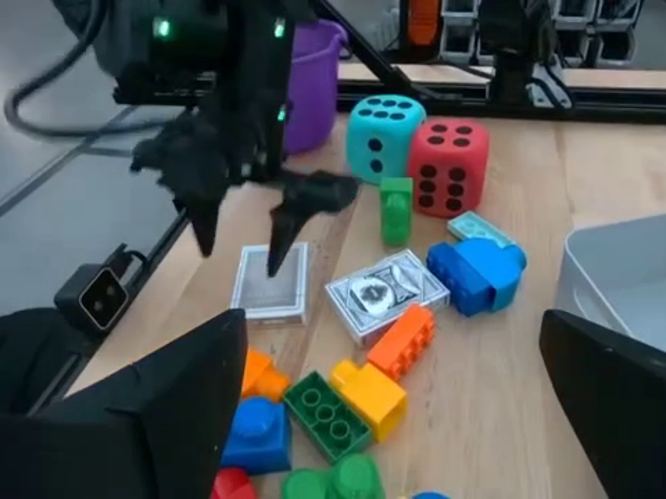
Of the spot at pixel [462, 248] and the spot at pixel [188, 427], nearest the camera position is the spot at pixel [188, 427].
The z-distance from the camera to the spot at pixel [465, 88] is 67.3 cm.
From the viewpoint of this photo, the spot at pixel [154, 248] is 49.4 cm away.
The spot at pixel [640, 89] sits 62.3 cm from the camera.
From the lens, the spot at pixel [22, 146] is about 253.4 cm away.
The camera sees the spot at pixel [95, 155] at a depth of 239.4 cm.
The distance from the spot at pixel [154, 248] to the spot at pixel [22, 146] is 259.7 cm.
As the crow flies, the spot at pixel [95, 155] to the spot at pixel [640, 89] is 245.3 cm.
